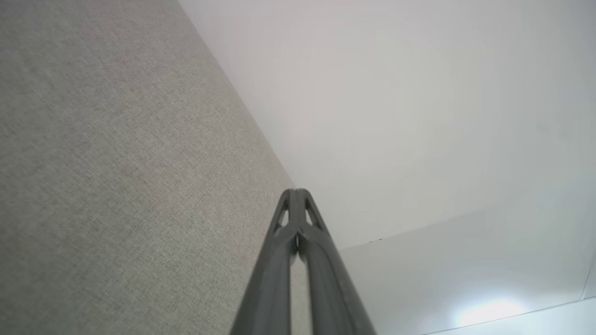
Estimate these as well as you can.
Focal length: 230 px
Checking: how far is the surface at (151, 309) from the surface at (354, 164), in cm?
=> 60.6 centimetres.
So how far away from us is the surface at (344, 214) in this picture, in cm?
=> 80.5 centimetres.
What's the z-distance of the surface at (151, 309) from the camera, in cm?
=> 15.4 centimetres.
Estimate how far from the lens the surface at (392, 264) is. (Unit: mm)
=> 926 millimetres.
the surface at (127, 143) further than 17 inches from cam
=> Nope.
